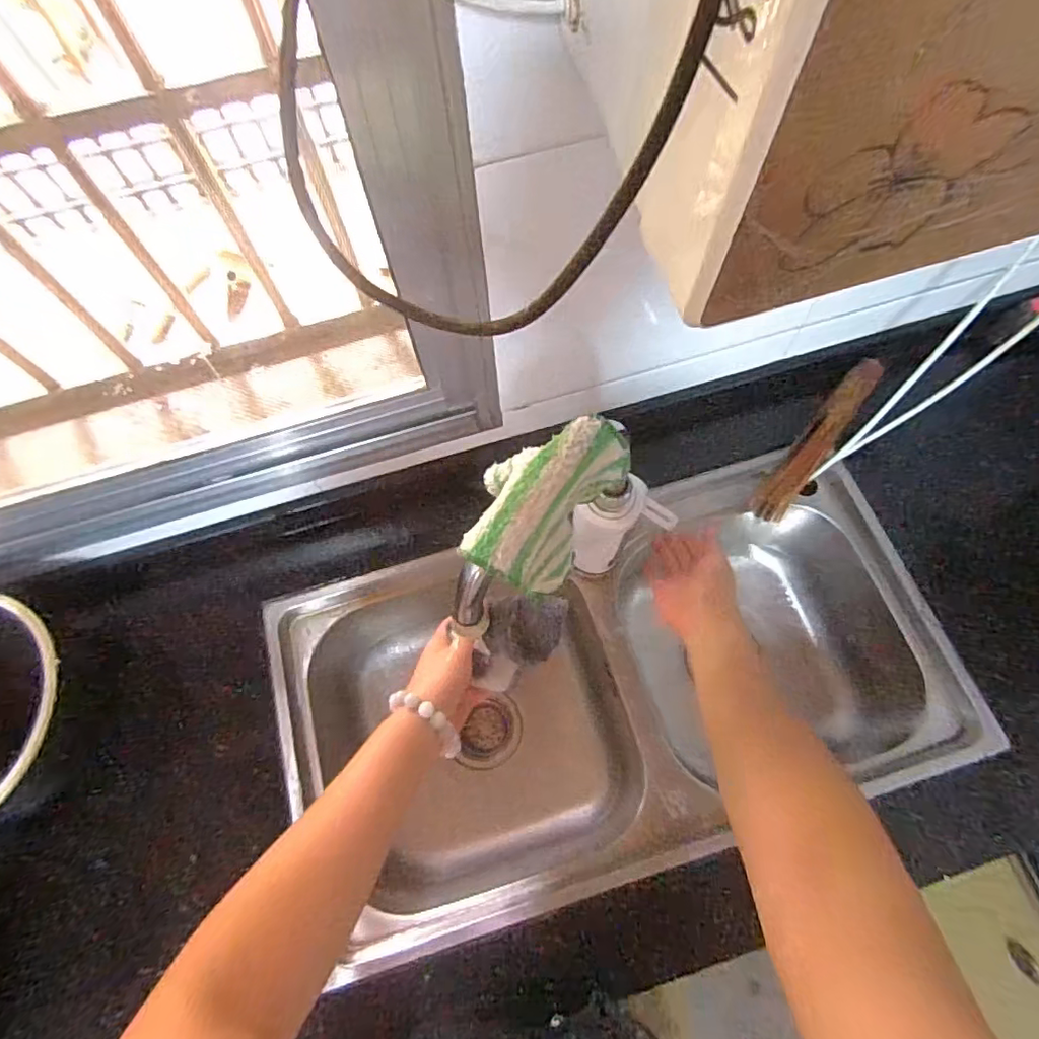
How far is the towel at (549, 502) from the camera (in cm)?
41.5
